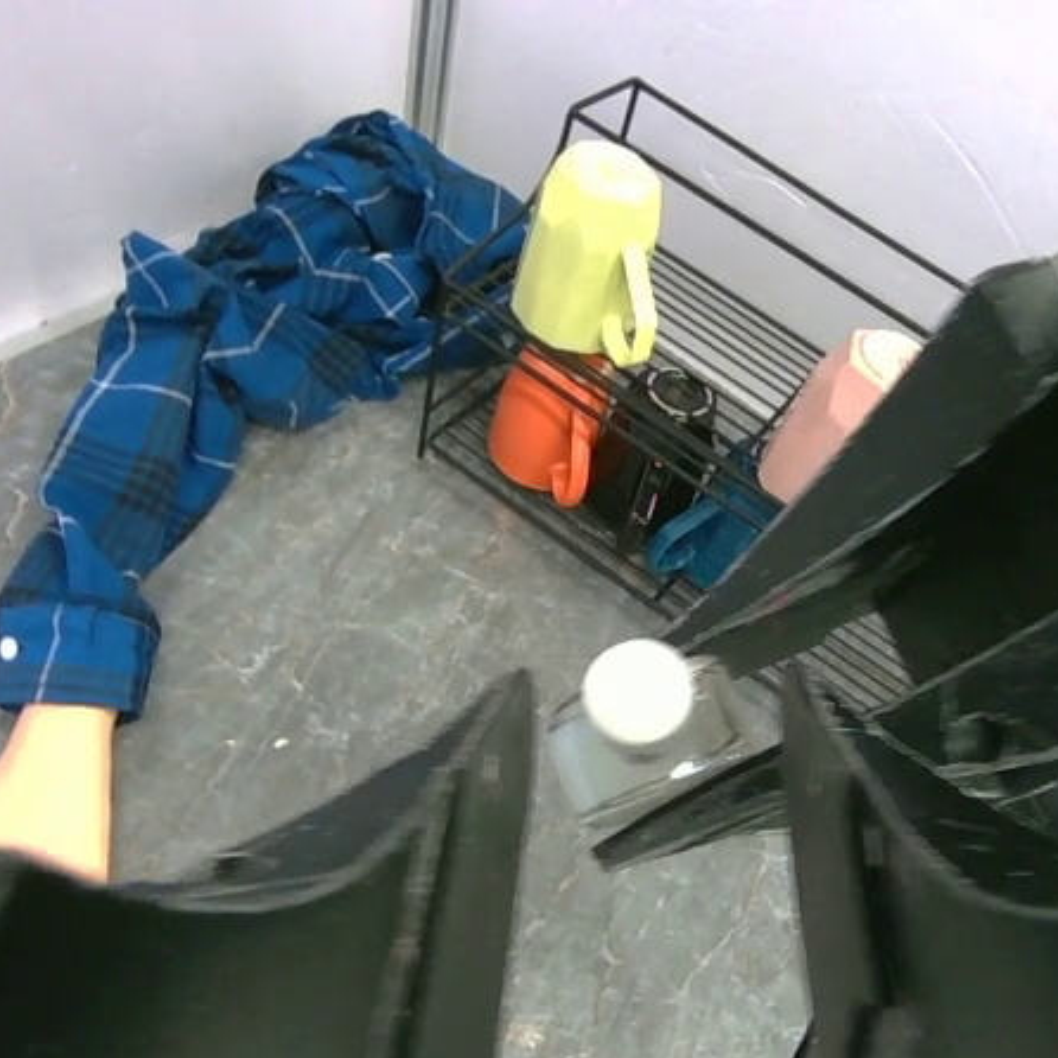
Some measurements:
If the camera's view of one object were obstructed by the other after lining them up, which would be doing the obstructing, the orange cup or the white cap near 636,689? the white cap
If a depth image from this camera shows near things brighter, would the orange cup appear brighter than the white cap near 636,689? no
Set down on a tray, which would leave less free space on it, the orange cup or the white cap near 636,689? the orange cup
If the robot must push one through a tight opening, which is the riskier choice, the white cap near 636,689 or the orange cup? the orange cup
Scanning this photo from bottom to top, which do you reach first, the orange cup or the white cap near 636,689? the white cap
